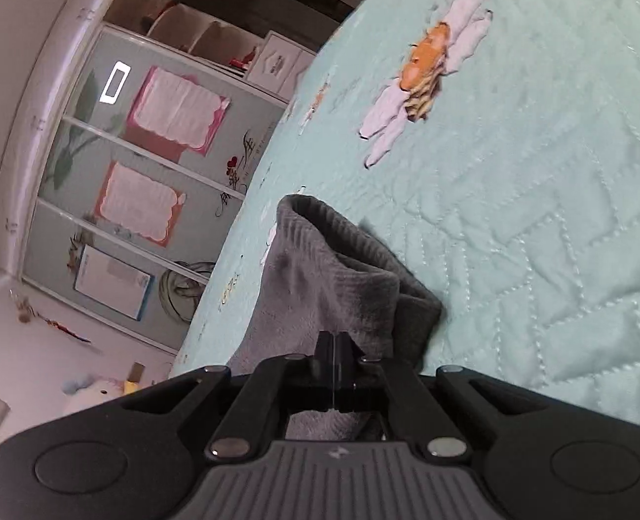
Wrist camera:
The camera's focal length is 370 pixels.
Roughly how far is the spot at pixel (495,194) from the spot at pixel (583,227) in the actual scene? 4.5 centimetres
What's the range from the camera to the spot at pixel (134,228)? 238.6 centimetres
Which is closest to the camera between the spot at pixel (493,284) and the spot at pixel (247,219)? The spot at pixel (493,284)
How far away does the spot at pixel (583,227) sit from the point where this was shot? 8.1 centimetres
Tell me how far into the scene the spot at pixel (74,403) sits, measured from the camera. 140.3 centimetres
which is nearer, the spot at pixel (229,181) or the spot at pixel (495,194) The spot at pixel (495,194)
